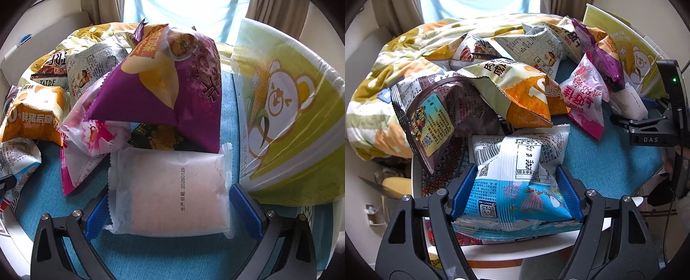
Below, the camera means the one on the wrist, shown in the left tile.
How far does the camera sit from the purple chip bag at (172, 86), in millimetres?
Approximately 83 millimeters
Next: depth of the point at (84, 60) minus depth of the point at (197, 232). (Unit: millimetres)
Approximately 32 millimeters
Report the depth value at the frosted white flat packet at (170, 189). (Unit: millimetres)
Approximately 80 millimeters
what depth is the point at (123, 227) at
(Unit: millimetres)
Approximately 74 millimeters
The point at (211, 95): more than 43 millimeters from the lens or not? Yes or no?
Yes
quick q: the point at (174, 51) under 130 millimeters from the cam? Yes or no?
Yes
